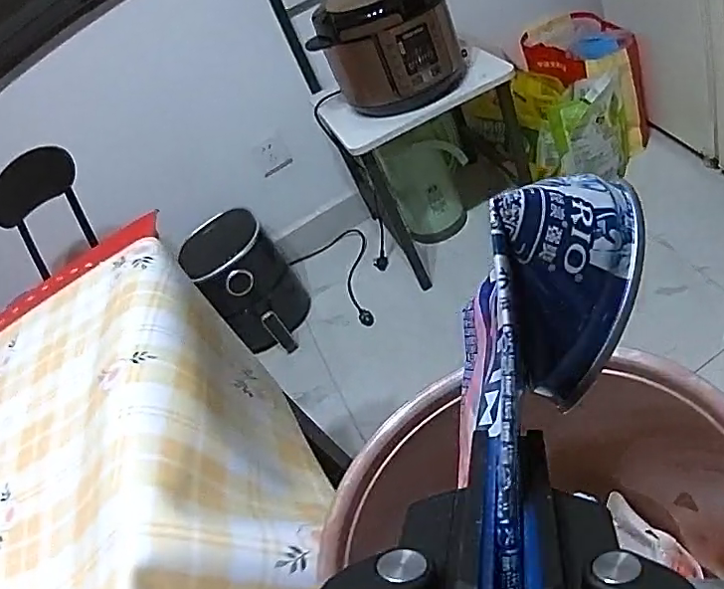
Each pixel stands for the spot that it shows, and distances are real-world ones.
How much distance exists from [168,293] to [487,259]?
1031 mm

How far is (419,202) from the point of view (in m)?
1.47

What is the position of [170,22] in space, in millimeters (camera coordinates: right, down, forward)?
(-473, -616, 1281)

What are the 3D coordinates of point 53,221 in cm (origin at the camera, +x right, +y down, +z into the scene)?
(-81.3, -18.1, 143.9)

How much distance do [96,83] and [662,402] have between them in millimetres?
1392

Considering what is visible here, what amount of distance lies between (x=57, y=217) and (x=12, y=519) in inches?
46.63

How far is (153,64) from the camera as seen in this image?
1326mm

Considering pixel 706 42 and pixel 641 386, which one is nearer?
pixel 641 386

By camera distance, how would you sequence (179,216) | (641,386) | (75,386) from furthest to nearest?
(179,216) > (75,386) > (641,386)

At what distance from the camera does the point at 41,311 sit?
63.6 centimetres

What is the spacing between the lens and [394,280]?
153.2 centimetres

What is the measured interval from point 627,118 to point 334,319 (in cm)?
90.4

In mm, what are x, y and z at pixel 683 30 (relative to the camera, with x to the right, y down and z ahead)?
(697, -607, 1147)

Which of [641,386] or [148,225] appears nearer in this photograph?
[641,386]

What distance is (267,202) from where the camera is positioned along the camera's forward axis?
65.08 inches

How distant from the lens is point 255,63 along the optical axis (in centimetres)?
141.3

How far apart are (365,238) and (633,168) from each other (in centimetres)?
75.1

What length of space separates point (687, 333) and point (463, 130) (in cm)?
77.7

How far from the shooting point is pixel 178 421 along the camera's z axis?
1.321 feet

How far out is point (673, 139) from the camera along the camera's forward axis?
1468 millimetres

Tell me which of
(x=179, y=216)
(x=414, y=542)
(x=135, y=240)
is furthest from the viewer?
(x=179, y=216)

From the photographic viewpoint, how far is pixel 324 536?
1.109ft
